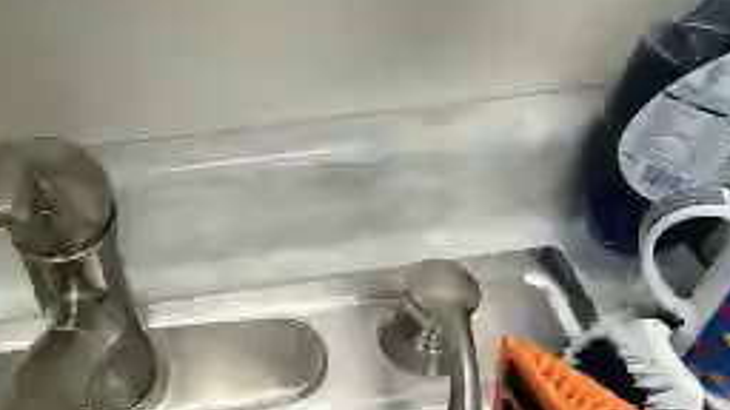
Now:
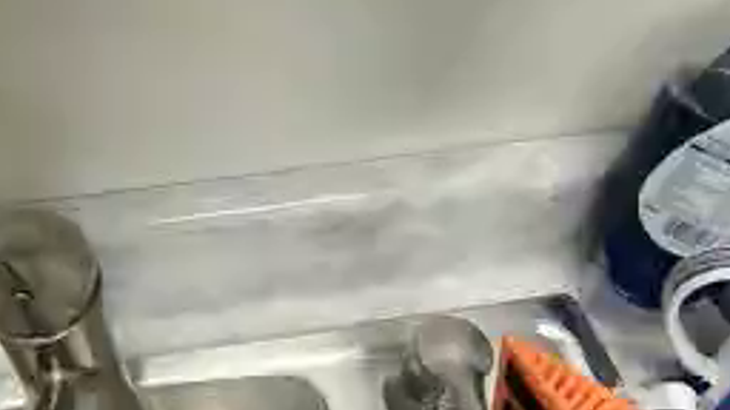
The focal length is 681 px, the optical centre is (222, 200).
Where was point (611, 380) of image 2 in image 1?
[593, 323]
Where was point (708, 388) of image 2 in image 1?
[682, 325]
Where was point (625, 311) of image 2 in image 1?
[606, 259]
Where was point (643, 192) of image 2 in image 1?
[621, 141]
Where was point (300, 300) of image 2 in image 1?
[300, 250]
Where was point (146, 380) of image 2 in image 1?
[155, 322]
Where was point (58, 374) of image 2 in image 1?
[75, 294]
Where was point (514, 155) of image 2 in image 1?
[503, 110]
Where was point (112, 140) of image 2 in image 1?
[123, 92]
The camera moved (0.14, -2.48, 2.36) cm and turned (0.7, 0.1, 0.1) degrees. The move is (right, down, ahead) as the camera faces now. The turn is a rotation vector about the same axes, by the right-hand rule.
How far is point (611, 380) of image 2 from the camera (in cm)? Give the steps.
Match in image 1: (593, 323)
Lens distortion: small
Corrected for the turn = (593, 323) rotated by (-0.7, -0.1, -0.1) degrees = (593, 331)
Parallax in y = 331 - 380 = -49 px
Pixels from centre = 331 - 200 = 131 px
Depth = (focal length * move down - pixels from centre * move ahead) / parallax = (681 * (-2.48) - 131 * 2.36) / (-49) = (-1688.88 - 309.16) / (-49) = -1998.04 / (-49) = 40.8 cm
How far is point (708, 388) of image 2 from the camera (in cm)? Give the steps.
Match in image 1: (682, 325)
Lens distortion: small
Corrected for the turn = (682, 325) rotated by (-0.7, -0.1, -0.1) degrees = (682, 333)
Parallax in y = 333 - 388 = -55 px
Pixels from centre = 333 - 200 = 133 px
Depth = (focal length * move down - pixels from centre * move ahead) / parallax = (681 * (-2.48) - 133 * 2.36) / (-55) = (-1688.88 - 313.88) / (-55) = -2002.76 / (-55) = 36.4 cm
